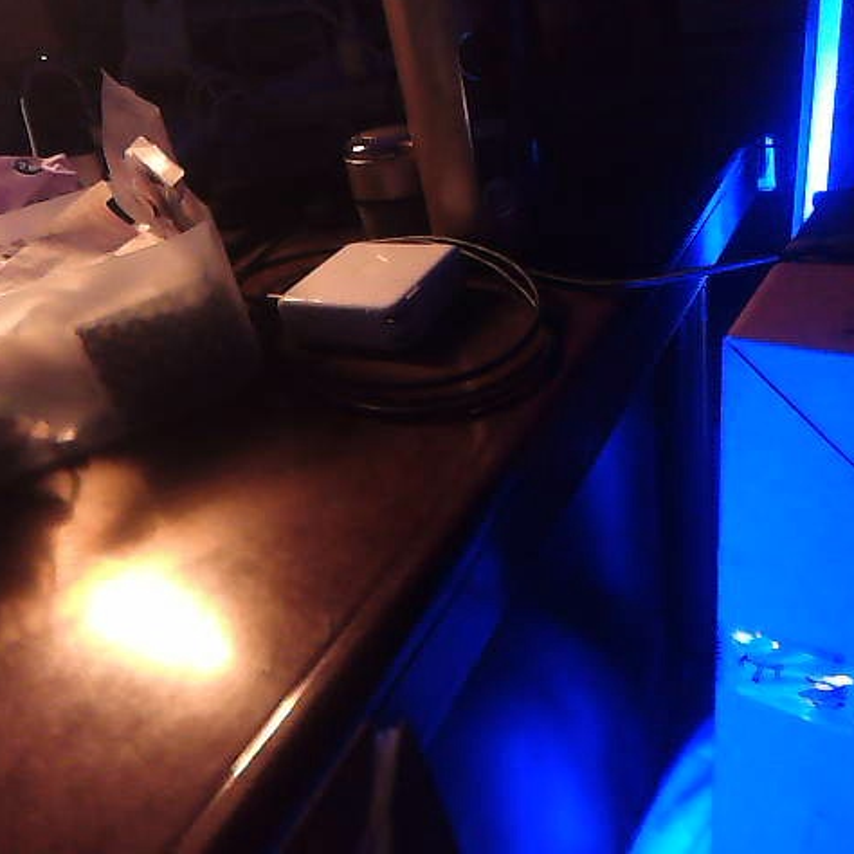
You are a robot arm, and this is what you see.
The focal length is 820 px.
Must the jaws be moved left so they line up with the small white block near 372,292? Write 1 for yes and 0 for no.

1

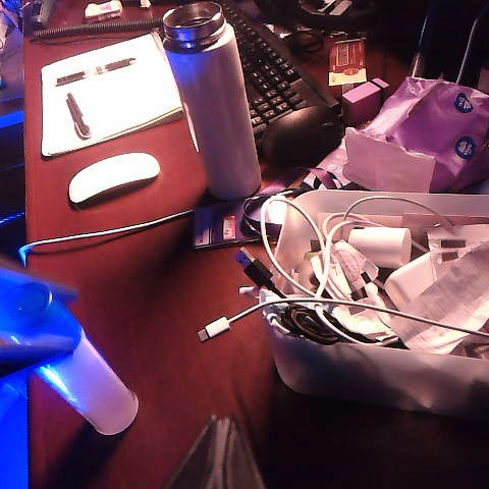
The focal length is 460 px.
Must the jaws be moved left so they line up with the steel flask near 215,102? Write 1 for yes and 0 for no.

1

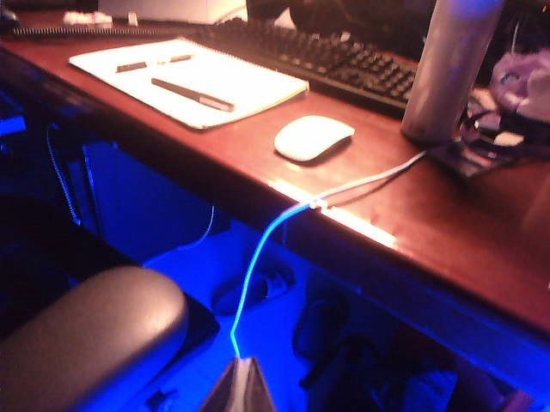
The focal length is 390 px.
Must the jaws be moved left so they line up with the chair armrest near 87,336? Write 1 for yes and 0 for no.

1

